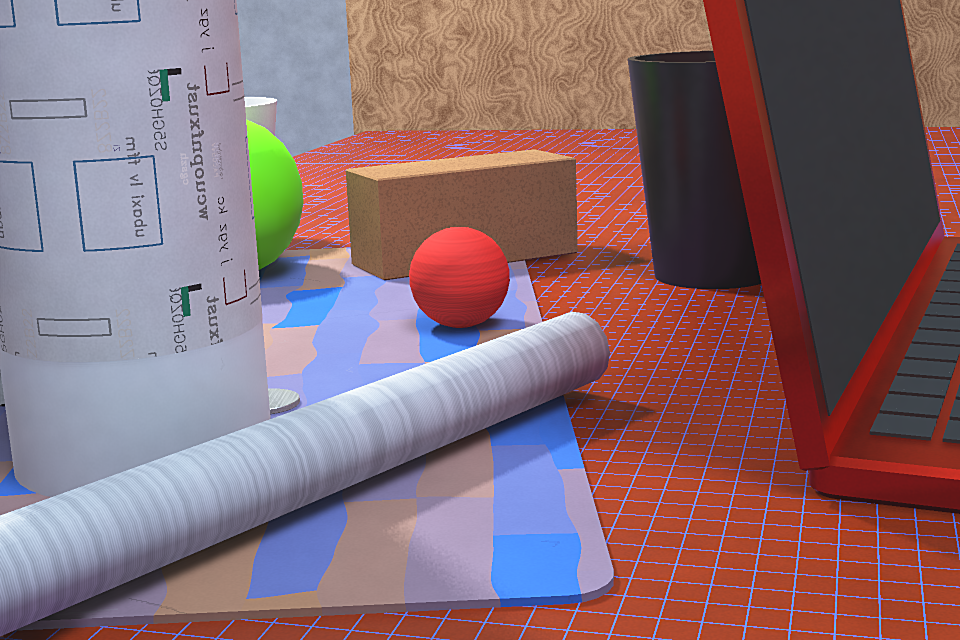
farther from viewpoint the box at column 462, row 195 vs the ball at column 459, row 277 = the box
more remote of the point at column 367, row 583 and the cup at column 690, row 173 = the cup at column 690, row 173
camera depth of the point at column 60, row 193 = 34.7 centimeters
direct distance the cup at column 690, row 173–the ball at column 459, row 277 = 12.5 centimeters
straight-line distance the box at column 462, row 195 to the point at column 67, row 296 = 29.7 centimeters
